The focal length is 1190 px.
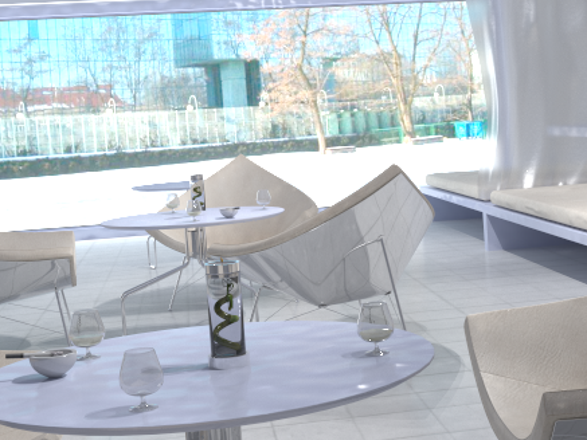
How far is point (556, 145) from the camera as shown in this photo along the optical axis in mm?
7695

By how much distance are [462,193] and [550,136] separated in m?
0.95

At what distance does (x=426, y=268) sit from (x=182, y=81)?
18.2 ft

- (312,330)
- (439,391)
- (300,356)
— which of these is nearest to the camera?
(300,356)

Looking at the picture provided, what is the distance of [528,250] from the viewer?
24.7 feet

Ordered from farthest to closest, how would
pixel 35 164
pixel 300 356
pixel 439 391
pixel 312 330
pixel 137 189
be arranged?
1. pixel 35 164
2. pixel 137 189
3. pixel 439 391
4. pixel 312 330
5. pixel 300 356

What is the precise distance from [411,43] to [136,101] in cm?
282

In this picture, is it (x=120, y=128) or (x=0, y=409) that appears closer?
(x=0, y=409)

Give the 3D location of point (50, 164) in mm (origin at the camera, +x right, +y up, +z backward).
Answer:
(-2344, 549, -11931)

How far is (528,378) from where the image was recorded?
2.69m

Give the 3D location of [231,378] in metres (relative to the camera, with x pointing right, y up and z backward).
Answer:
(-0.10, -0.27, -2.06)

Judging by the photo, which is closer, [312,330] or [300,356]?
[300,356]

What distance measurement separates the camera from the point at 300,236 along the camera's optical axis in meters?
4.50

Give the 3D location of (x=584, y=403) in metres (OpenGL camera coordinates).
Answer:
(0.50, -0.31, -2.01)

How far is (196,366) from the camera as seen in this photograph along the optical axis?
218 cm

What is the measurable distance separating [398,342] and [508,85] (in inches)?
221

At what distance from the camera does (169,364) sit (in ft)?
7.31

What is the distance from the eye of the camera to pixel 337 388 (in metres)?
1.92

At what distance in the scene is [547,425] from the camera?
204cm

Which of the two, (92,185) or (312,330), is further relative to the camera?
(92,185)

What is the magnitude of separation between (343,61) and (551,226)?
6169 millimetres

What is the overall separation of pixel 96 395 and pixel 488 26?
5.96 metres

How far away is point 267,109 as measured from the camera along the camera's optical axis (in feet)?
39.6
